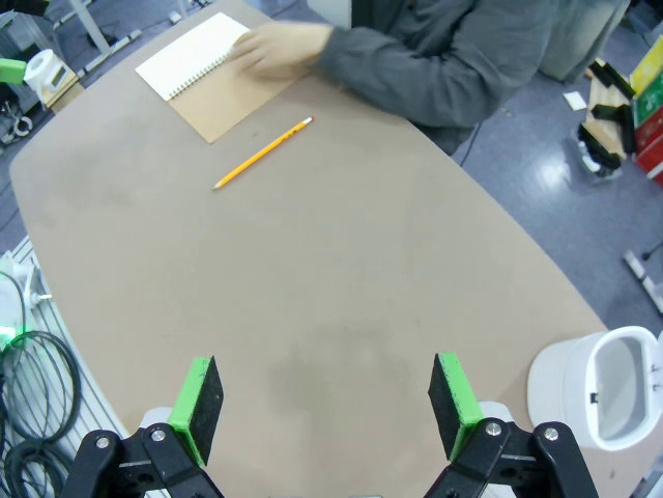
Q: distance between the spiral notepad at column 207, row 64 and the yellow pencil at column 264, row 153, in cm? 23.5cm
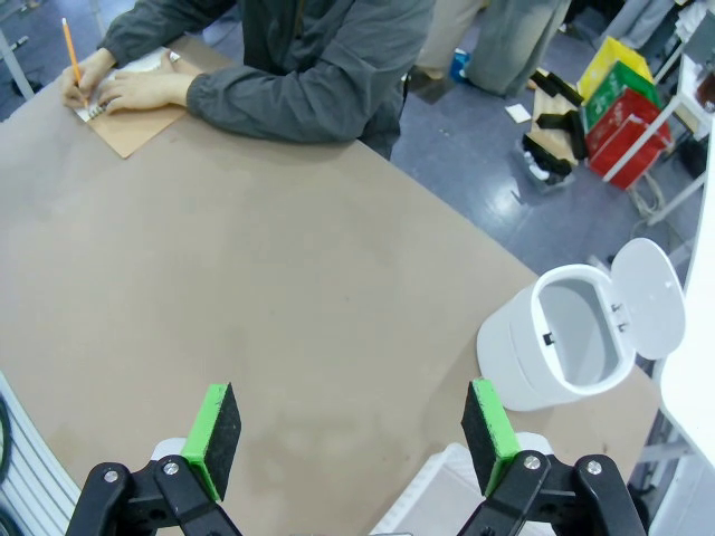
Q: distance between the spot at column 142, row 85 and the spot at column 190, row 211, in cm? 25.4cm
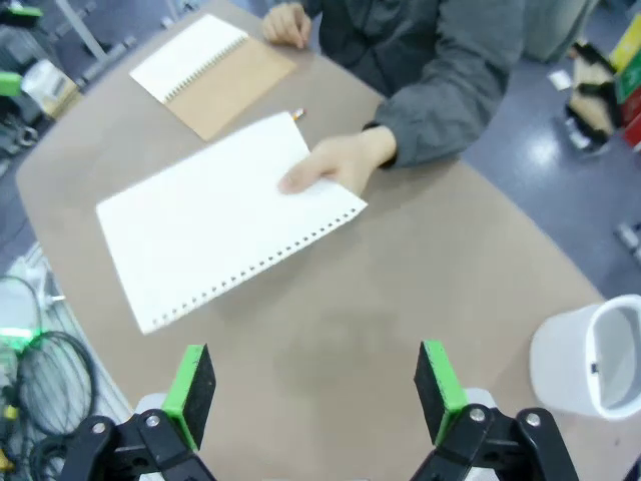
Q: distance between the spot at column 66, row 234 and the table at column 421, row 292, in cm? 57.0cm
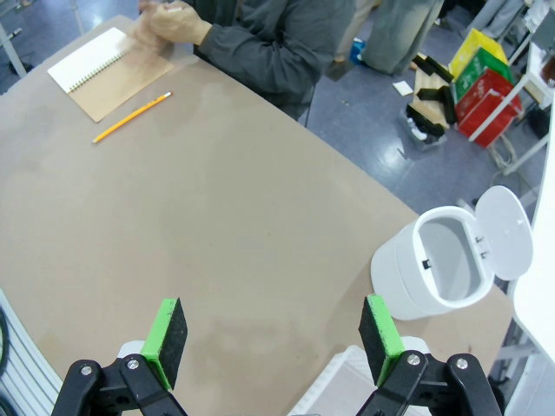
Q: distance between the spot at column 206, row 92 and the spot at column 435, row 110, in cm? 181.8cm
